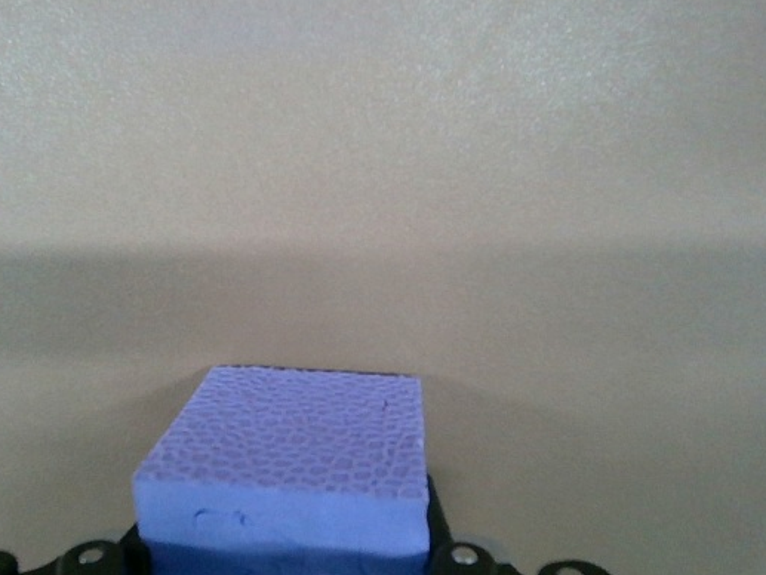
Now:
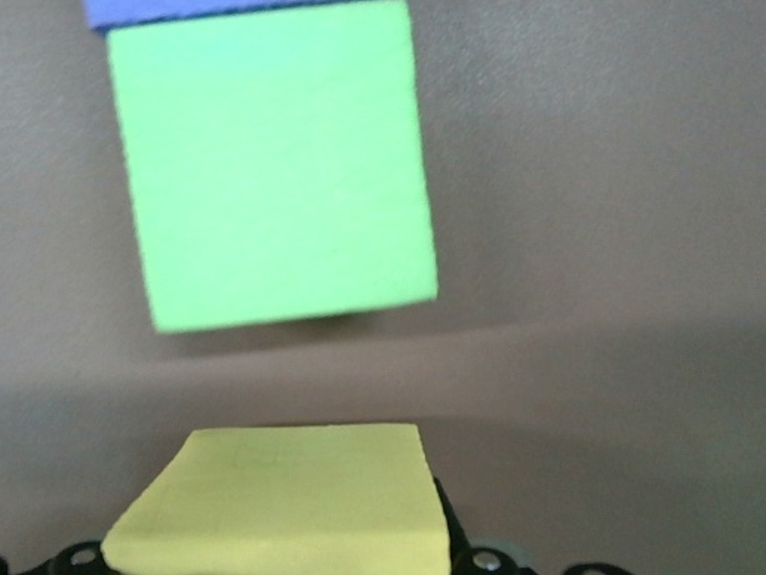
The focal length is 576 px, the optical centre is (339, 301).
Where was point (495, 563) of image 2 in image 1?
on the gripper
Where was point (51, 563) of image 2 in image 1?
on the gripper
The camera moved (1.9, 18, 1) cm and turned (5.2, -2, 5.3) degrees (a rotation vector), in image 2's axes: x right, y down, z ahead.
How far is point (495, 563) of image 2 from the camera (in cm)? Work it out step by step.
In image 1: it moves with the camera, so can't triangulate
Depth ≈ 11.1 cm
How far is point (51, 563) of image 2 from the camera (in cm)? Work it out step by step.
In image 1: it moves with the camera, so can't triangulate
Depth ≈ 11.1 cm
